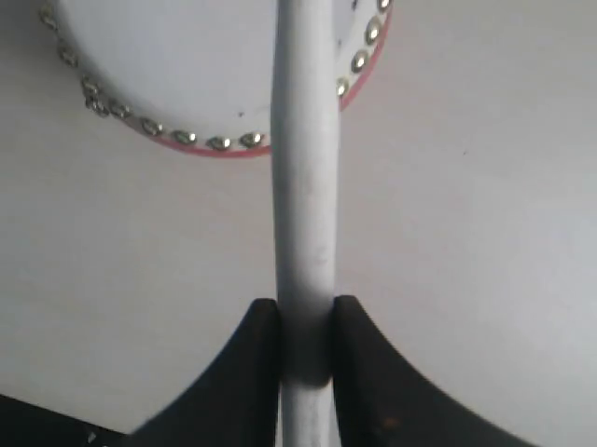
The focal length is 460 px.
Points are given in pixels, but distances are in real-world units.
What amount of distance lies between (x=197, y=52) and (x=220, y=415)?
5.00 inches

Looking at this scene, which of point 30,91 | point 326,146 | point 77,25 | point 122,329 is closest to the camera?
point 326,146

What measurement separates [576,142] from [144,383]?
0.317m

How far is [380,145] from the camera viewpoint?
0.279m

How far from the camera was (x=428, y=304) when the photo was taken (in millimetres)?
307

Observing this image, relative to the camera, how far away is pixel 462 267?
302 millimetres

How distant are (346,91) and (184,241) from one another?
15.8cm

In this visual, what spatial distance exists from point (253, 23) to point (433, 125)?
0.505 feet

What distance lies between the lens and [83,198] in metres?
0.277

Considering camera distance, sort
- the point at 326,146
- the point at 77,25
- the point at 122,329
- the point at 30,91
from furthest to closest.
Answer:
the point at 122,329 > the point at 30,91 > the point at 77,25 > the point at 326,146

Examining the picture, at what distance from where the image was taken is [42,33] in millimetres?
253

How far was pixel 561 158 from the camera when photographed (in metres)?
0.287

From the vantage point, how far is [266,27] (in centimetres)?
16.0

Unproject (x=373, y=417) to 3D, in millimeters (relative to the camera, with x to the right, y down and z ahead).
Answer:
(11, 31, 67)

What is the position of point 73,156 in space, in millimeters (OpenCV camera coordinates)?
(-131, -28, 270)

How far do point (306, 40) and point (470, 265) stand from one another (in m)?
0.253

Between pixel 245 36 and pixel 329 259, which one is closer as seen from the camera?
pixel 329 259

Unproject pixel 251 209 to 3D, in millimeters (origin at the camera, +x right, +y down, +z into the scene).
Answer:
(-28, 3, 284)

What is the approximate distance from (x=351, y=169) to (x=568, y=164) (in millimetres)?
136

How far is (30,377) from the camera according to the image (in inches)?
12.00

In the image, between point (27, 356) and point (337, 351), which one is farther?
point (27, 356)

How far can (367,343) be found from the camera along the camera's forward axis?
0.091 meters

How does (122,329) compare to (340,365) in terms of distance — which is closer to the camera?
(340,365)
